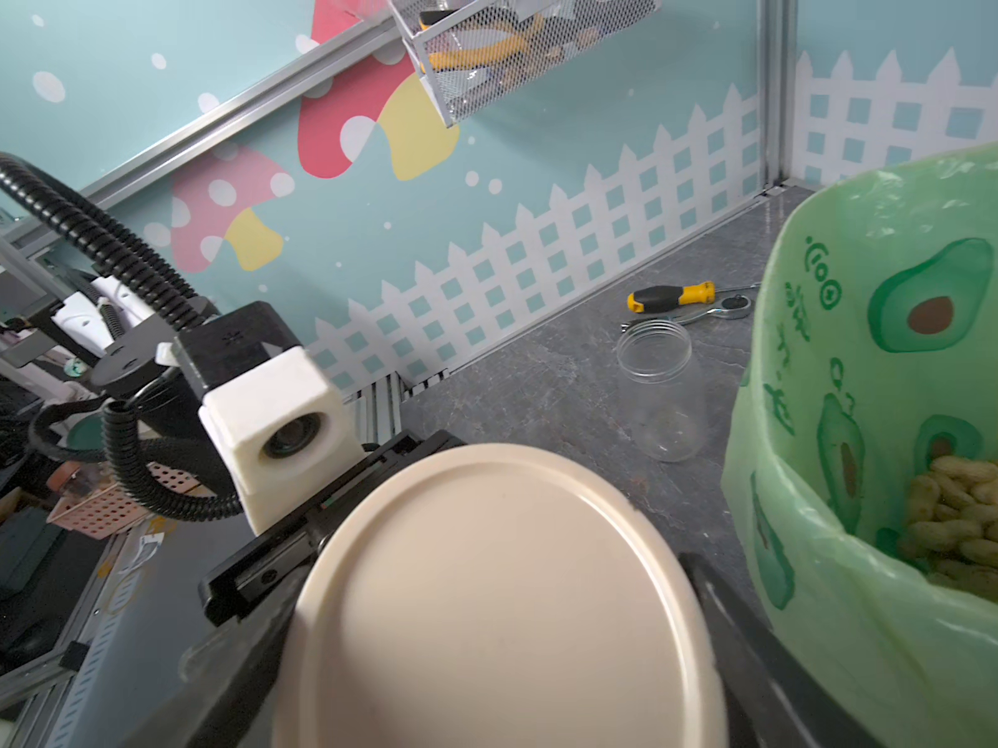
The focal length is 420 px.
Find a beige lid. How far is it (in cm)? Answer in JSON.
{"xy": [498, 616], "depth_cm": 8.2}
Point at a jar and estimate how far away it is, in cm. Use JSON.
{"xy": [660, 385], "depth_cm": 36.3}
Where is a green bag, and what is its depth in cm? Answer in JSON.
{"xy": [927, 310], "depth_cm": 21.8}
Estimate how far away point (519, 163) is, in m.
0.621
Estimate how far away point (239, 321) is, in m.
0.132
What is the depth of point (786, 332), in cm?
18.2
